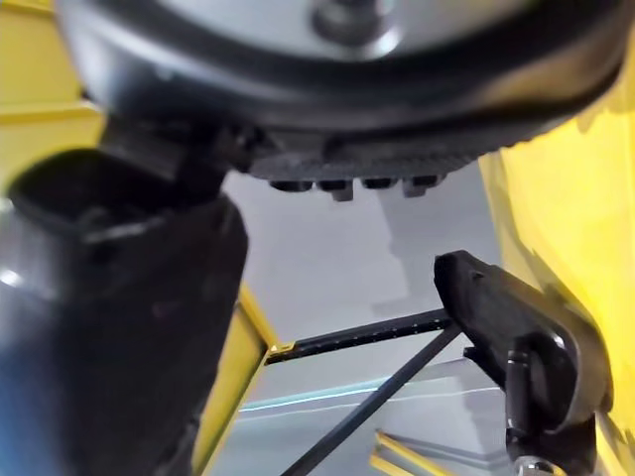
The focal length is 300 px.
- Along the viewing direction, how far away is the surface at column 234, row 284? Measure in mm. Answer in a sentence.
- The surface at column 234, row 284 has a depth from the camera of 63 millimeters.
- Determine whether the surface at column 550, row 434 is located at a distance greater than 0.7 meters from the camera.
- Nope
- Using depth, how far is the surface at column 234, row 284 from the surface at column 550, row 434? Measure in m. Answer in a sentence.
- The distance from the surface at column 234, row 284 to the surface at column 550, row 434 is 0.398 meters.
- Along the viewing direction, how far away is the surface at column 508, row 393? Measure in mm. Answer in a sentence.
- The surface at column 508, row 393 lies at roughly 324 millimeters from the camera.
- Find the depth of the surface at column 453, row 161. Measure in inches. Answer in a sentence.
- The surface at column 453, row 161 lies at roughly 2.5 inches from the camera.
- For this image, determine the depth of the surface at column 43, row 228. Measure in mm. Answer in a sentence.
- Relative to the camera, the surface at column 43, row 228 sits at a depth of 38 millimeters.
